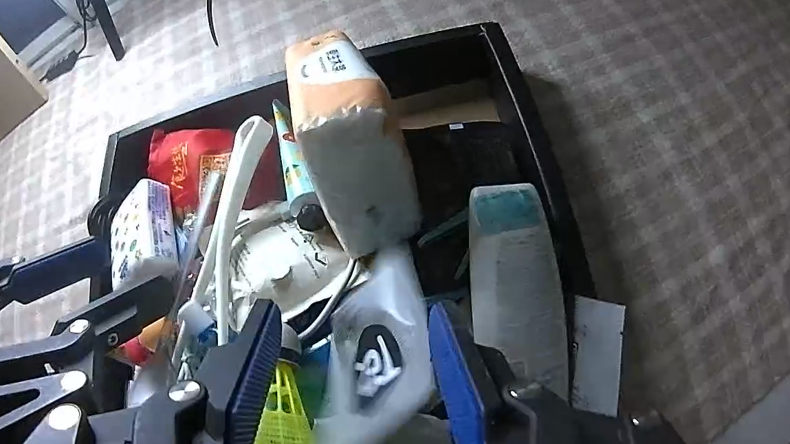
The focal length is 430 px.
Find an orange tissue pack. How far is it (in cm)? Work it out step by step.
Position in the image: (346, 155)
Edge pixels: (304, 159), (398, 127)
Size in the image = sqrt((398 - 304)^2 + (159 - 127)^2) = 99 px
True size: about 4.3 cm
Distance from the camera = focal length * true size / size in the image = 430 * 4.3 / 99 = 18.7 cm
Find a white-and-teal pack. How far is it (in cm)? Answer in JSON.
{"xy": [515, 279], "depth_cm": 17.9}
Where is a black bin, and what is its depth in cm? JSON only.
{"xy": [542, 155], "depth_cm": 22.1}
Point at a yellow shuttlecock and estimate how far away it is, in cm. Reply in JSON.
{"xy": [284, 437], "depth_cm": 15.8}
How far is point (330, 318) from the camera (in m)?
0.206
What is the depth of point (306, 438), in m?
0.162
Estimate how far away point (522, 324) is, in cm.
17.3
